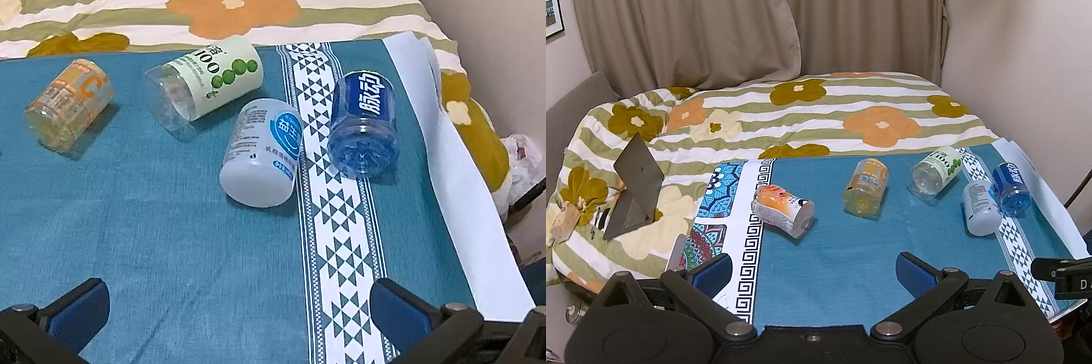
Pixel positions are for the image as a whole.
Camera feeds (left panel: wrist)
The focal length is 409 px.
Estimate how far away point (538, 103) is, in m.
0.683
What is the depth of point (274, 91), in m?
0.434
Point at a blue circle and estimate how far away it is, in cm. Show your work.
Location: (286, 133)
Opposite edges: (278, 116), (299, 146)
Apparent size = √((299 − 278)² + (146 − 116)²) = 37 px
True size ≈ 3.1 cm
Depth = focal length × true size / apparent size = 409 × 3.1 / 37 = 34.3 cm
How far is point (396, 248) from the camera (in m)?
0.331
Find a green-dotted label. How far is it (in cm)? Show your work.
Location: (206, 86)
Opposite edges: (207, 45), (230, 100)
Apparent size = √((230 − 207)² + (100 − 45)²) = 60 px
True size ≈ 5.9 cm
Depth = focal length × true size / apparent size = 409 × 5.9 / 60 = 40.2 cm
